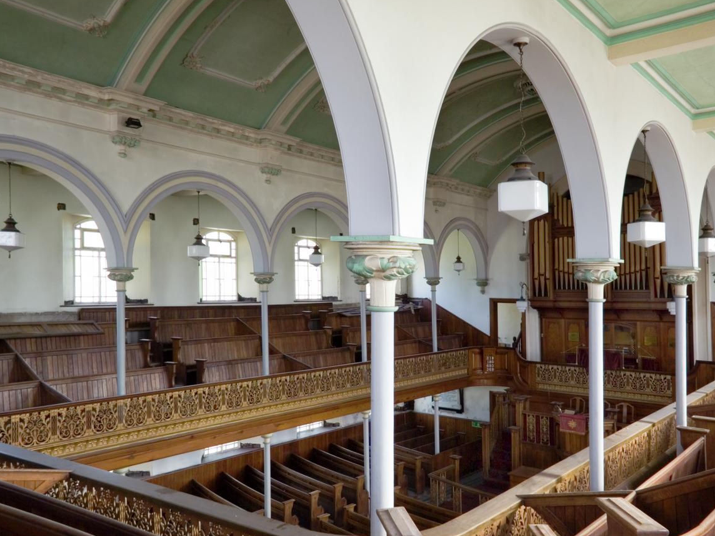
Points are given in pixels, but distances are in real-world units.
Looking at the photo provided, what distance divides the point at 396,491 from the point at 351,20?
7.80m

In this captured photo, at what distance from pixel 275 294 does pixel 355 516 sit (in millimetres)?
8194

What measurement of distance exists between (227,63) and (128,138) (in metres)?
1.88

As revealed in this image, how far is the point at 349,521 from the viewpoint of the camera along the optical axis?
8.35 metres

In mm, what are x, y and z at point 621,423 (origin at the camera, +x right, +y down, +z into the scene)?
(5115, 3021, 10813)

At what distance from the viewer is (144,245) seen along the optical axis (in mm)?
13663

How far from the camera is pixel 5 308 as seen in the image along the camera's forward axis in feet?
37.5

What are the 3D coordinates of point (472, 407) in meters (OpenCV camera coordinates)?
(3.39, 4.10, 16.62)

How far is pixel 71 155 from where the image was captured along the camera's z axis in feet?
27.4

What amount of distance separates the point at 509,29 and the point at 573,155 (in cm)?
172

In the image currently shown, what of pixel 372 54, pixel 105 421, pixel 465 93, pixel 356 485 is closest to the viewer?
pixel 372 54

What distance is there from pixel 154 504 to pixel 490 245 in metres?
13.9

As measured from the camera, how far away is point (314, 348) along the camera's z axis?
1265 cm

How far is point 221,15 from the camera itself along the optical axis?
827 cm

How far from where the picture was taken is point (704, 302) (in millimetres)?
13125

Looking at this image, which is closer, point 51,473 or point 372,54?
point 372,54

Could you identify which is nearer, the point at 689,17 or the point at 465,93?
the point at 689,17

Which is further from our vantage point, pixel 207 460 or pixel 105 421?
pixel 207 460

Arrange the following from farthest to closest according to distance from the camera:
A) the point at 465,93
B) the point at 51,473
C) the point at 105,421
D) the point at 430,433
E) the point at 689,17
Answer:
1. the point at 430,433
2. the point at 465,93
3. the point at 105,421
4. the point at 689,17
5. the point at 51,473

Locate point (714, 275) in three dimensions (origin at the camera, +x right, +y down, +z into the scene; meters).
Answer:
(6.19, 0.14, 9.72)

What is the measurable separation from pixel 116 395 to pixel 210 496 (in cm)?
292

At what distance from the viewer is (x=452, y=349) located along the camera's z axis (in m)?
13.5

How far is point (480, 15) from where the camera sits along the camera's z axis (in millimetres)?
3999
